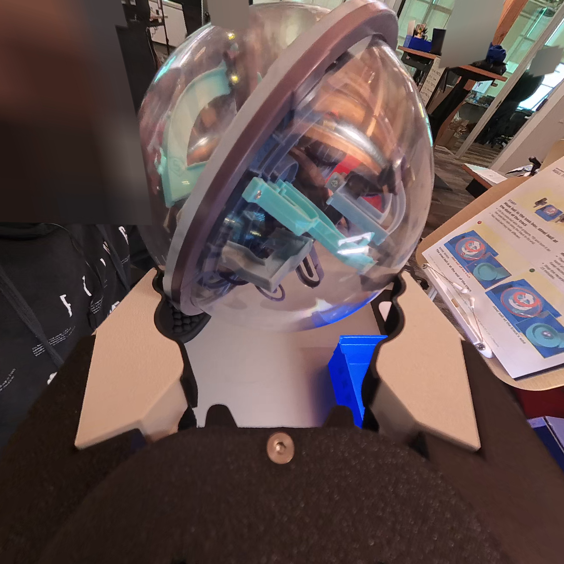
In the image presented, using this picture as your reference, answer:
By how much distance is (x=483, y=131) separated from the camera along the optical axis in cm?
478.8

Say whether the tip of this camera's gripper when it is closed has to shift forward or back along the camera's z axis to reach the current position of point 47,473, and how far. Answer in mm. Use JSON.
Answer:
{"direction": "back", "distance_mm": 104}

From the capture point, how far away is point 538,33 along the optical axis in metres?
3.791

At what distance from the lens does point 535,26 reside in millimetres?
3831

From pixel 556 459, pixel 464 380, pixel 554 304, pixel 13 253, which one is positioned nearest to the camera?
pixel 464 380

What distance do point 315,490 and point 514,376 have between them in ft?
1.608

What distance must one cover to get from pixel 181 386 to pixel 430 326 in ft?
0.281

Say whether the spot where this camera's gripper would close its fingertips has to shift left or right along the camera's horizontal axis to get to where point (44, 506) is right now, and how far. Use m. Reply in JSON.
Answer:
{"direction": "left", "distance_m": 0.045}

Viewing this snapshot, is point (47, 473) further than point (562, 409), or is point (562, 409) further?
point (562, 409)

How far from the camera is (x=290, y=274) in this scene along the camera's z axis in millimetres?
98

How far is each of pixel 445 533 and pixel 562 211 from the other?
1.849 ft

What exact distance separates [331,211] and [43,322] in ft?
1.305

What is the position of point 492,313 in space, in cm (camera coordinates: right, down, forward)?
(36.6, 5.4, 41.1)

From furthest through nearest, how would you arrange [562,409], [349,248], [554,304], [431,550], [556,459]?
[562,409] → [554,304] → [556,459] → [349,248] → [431,550]

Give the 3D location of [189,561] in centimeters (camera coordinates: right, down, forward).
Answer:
(-1.4, 4.3, 3.7)

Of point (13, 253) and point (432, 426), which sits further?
point (13, 253)

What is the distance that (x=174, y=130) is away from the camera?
0.091 m

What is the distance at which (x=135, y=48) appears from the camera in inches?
40.20

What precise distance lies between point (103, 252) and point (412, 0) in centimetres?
775.6

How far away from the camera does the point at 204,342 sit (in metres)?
0.473

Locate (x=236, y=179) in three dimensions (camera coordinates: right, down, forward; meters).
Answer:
(-0.014, -0.032, 0.073)

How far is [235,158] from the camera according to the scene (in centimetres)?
7.0

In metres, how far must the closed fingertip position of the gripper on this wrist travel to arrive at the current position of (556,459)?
0.473

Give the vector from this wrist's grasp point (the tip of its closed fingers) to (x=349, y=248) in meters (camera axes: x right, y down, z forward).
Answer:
(0.027, 0.001, -0.057)

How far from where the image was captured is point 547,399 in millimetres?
1199

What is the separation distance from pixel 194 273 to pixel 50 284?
0.346 metres
